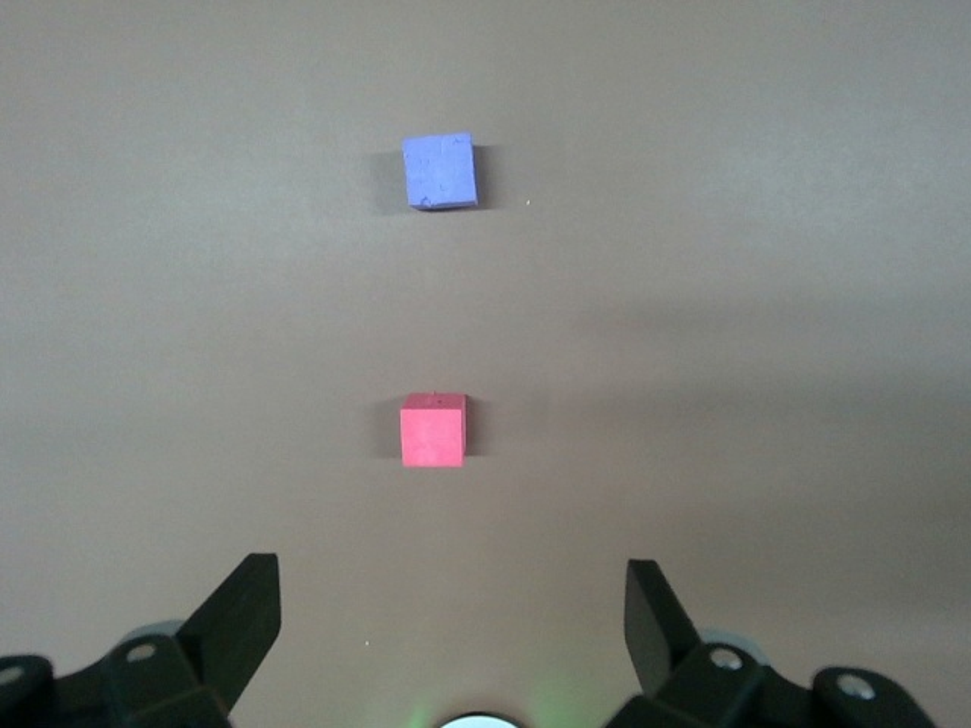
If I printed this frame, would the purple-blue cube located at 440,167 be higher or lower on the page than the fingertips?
higher
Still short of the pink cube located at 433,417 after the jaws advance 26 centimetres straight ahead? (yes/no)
yes
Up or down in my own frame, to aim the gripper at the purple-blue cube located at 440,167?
up
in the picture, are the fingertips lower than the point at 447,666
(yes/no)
no
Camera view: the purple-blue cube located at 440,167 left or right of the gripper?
left
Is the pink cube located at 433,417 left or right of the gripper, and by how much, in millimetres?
left 46 millimetres
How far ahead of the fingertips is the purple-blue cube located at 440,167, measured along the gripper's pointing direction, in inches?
15 inches
